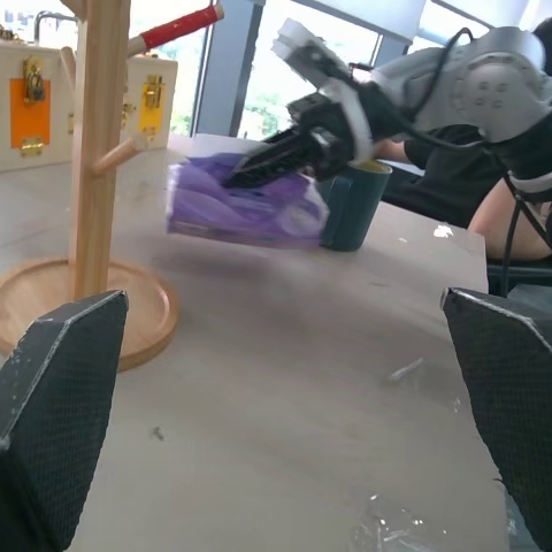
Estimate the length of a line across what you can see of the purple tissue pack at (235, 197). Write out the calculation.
True size ≈ 13.1 cm
Opposite edges: (168, 190), (326, 208)
Size in pixels = √((326 - 168)² + (208 - 190)²) = 159 px
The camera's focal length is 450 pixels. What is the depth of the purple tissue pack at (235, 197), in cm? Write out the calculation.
Distance = focal length · true size / size in pixels = 450 · 13.1 / 159 = 37.1 cm
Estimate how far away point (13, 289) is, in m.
0.29
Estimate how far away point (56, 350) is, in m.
0.07
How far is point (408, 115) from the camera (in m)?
0.34
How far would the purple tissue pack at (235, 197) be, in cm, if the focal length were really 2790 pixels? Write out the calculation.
Distance = focal length · true size / size in pixels = 2790 · 13.1 / 159 = 229.9 cm
